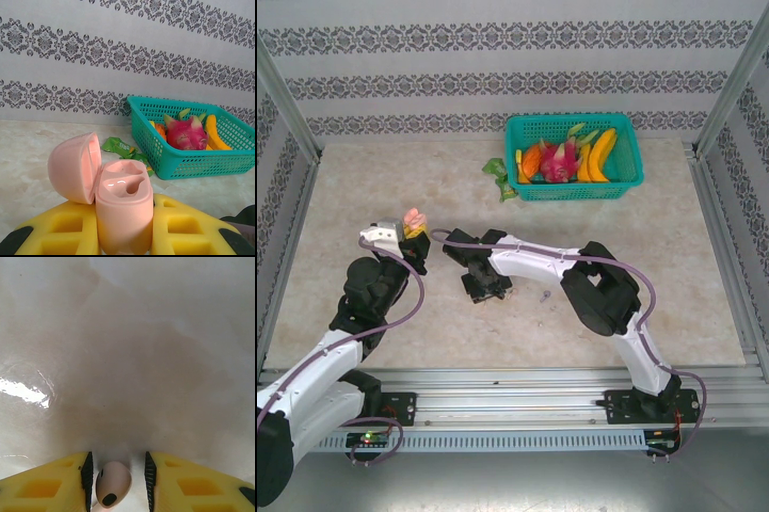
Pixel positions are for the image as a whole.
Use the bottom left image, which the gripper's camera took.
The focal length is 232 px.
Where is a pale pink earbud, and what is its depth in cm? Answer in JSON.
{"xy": [113, 482], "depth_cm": 8.5}
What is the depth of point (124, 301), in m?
0.073
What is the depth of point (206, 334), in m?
0.075
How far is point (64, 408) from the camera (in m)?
0.086
